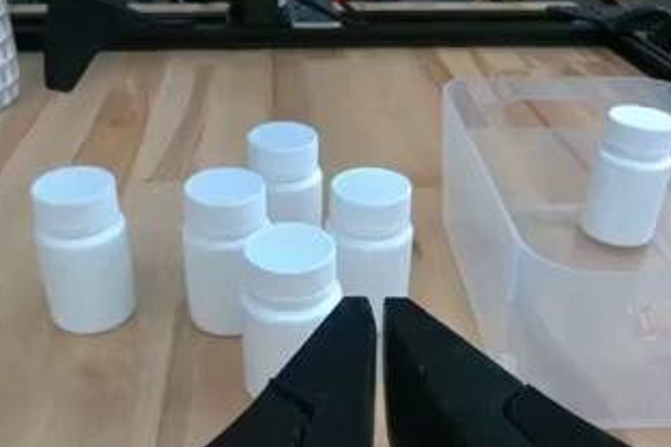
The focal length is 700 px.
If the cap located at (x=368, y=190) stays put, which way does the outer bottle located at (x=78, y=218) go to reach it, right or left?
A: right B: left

A

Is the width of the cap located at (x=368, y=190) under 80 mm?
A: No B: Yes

B

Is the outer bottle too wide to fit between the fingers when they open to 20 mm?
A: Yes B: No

A

